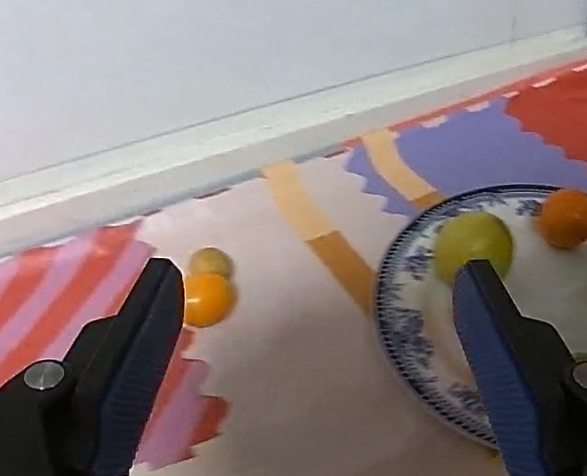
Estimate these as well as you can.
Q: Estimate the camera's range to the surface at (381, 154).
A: Roughly 43.9 cm
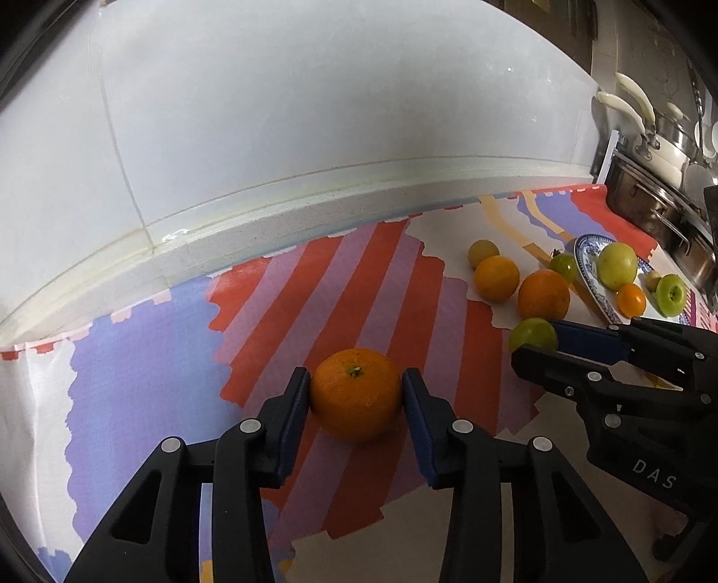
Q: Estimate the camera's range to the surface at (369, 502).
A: Roughly 10.1 cm
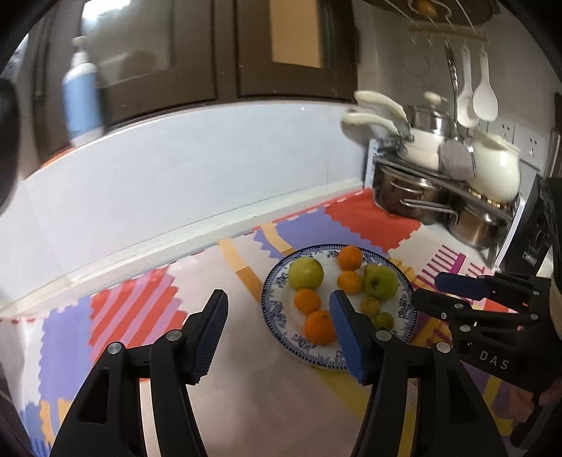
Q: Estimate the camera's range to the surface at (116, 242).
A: Roughly 28.4 cm
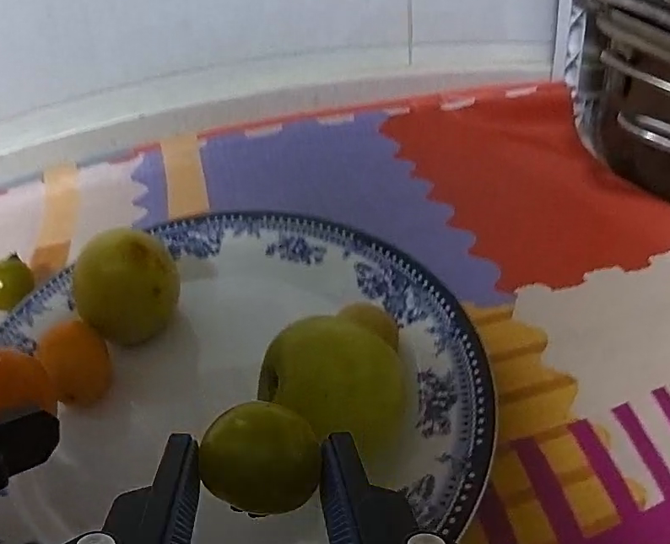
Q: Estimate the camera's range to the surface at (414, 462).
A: Roughly 16.3 cm
